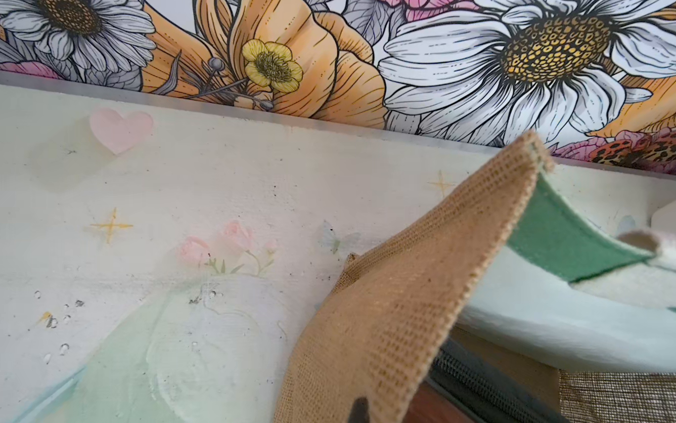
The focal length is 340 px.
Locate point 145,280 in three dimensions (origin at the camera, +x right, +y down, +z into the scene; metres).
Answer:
(-0.157, 0.054, 0.302)

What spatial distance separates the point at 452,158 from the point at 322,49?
18.9 centimetres

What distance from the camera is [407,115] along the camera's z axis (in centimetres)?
41.3

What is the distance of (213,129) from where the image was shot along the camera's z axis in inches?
14.70

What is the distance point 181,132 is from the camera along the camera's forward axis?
0.366 m

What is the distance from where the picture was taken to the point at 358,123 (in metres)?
0.425

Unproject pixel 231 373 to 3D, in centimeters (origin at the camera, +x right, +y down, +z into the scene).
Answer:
(-8.4, 12.2, 28.1)

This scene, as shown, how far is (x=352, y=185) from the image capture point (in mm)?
372

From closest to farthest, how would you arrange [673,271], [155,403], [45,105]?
[673,271] → [155,403] → [45,105]

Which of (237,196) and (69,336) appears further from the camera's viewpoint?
(237,196)

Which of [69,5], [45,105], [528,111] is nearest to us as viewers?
[69,5]

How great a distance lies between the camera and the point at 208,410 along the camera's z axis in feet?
0.881

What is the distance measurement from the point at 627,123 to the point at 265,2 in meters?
0.453

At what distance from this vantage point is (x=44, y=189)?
32.2 cm

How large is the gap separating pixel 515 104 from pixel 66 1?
1.462 feet

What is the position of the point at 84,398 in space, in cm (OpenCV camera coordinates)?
(-17.9, 12.6, 26.2)

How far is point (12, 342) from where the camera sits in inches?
10.71

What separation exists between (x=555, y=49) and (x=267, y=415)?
0.415m

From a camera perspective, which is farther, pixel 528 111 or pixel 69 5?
pixel 528 111

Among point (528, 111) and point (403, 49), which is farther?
point (528, 111)

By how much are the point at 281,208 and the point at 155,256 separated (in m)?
0.113

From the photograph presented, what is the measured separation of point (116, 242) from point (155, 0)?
0.640ft

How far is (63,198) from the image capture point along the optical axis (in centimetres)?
32.2
